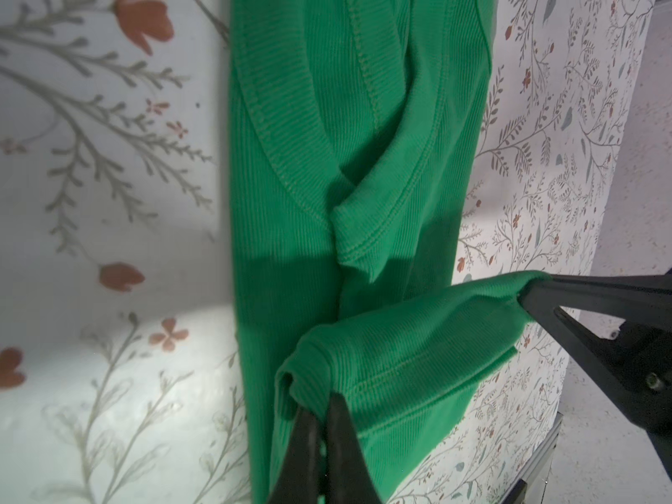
depth of the spot at pixel (100, 326): 3.5 in
the spot at pixel (297, 361) depth from viewpoint: 3.8 in
range the spot at pixel (297, 361) to the spot at pixel (102, 35): 4.2 in
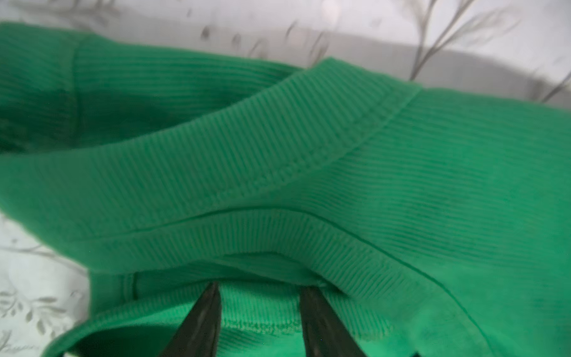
depth of the spot at pixel (240, 42): 2.5 in
the spot at pixel (476, 125) depth from viewpoint: 2.9 in
range the spot at pixel (400, 71) to the spot at pixel (190, 19): 2.6 in
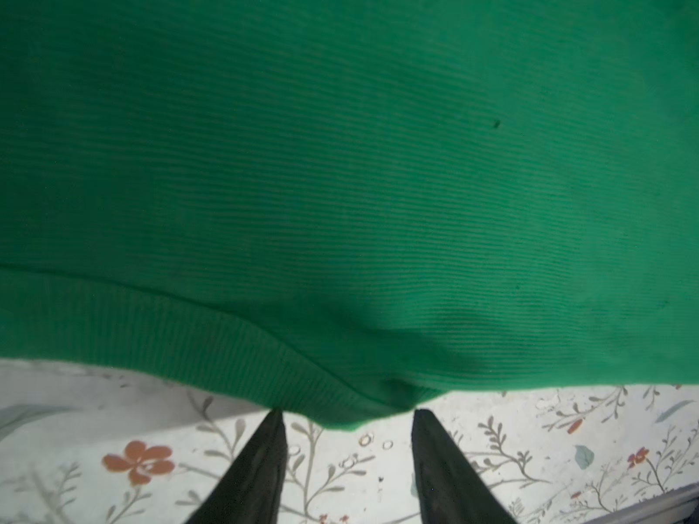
depth of the spot at pixel (240, 218): 3.0 in
the spot at pixel (522, 160) depth from viewpoint: 3.4 in
range the spot at pixel (667, 506) to the spot at pixel (291, 98): 15.3 in
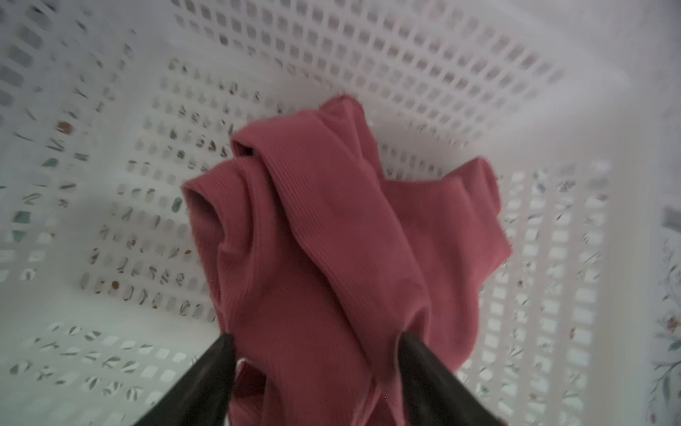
depth of the spot at pixel (81, 365): 6.3 in
the spot at pixel (591, 71) depth from viewpoint: 5.2 in
range the spot at pixel (174, 328) to the spot at pixel (521, 294): 9.2 in
